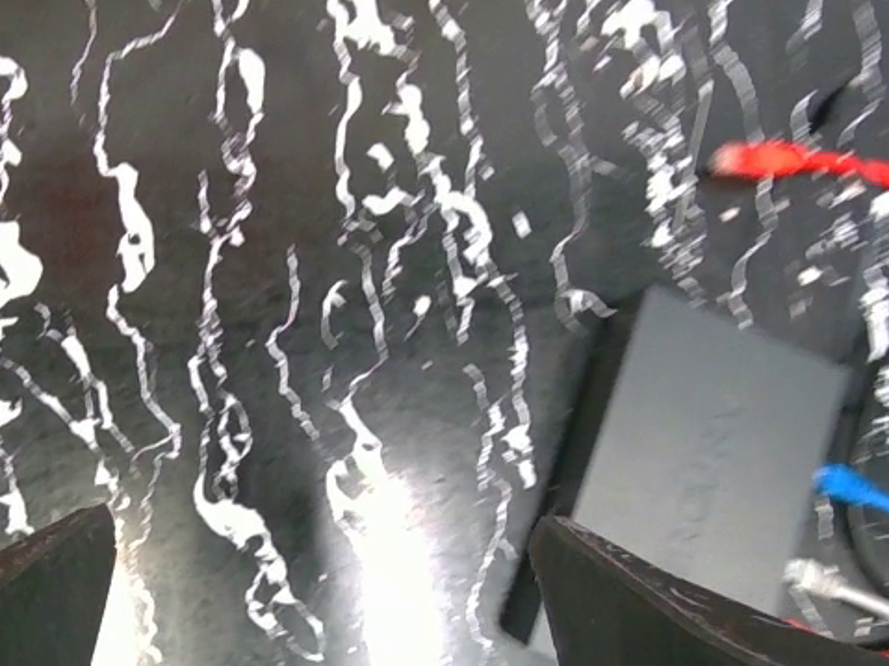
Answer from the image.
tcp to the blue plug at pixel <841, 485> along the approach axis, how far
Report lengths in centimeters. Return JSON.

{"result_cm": 11.5}

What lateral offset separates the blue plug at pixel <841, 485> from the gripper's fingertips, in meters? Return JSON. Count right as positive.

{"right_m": 0.229}

